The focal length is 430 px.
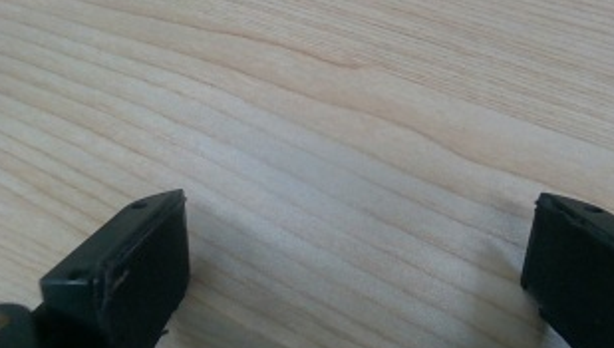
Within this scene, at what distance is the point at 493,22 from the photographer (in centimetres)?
15.1

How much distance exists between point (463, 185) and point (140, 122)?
9.5 centimetres

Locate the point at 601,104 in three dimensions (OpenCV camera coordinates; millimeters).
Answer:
(89, -21, 130)

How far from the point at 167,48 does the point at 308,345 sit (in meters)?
0.107

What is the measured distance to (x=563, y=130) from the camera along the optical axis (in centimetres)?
12.5

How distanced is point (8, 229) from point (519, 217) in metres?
0.130

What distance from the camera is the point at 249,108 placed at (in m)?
0.133

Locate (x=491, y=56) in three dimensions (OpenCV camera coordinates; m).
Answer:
(0.061, -0.038, 0.143)

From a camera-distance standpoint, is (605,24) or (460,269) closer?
(460,269)

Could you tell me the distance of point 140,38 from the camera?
15.2 cm

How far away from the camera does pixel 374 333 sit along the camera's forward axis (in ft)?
0.308

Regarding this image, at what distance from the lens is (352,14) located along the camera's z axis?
6.10 inches

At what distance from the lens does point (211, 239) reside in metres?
0.109

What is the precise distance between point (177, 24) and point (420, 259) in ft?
0.377

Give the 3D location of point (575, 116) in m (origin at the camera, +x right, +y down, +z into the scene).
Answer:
(0.080, -0.017, 0.127)

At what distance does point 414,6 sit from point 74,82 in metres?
0.118

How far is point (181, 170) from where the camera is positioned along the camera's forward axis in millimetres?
122

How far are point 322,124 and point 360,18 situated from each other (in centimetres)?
4.8

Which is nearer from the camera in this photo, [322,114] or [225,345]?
[225,345]

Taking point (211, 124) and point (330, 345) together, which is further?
point (211, 124)

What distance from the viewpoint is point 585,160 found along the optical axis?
0.119 m
